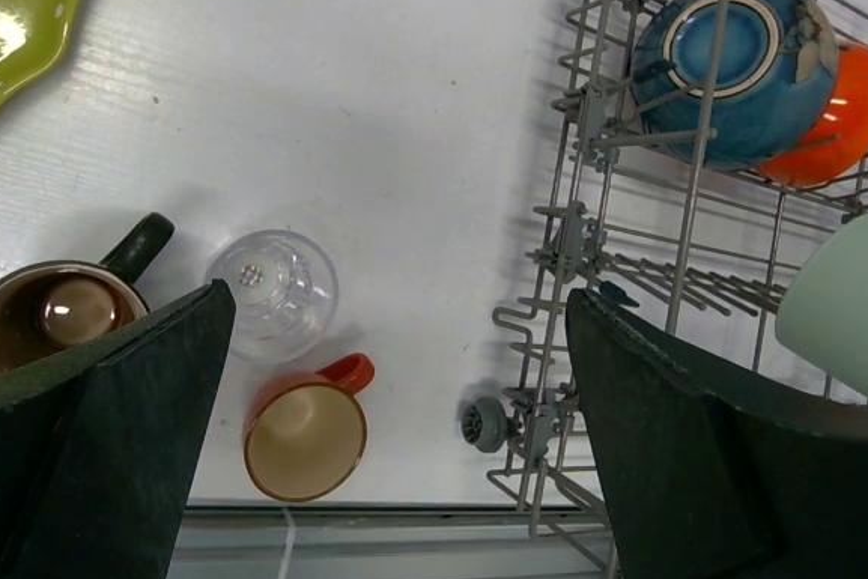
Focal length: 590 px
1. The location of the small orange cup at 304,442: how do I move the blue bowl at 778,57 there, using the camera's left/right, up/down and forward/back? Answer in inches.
left by 10.4, down by 8.6, forward by 0.8
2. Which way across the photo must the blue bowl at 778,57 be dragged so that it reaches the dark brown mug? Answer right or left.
left
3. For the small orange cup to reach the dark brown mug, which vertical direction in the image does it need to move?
up
